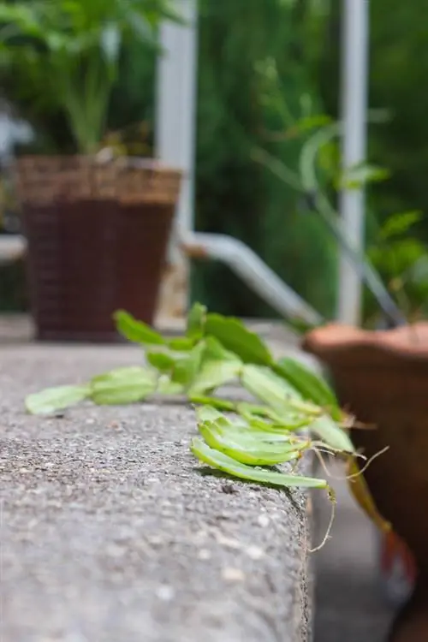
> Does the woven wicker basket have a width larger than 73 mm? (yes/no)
yes
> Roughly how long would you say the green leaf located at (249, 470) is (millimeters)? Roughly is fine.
Probably 56 mm.
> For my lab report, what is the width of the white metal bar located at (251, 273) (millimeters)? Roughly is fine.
Roughly 24 mm.
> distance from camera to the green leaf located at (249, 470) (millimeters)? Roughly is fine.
465 mm or so.
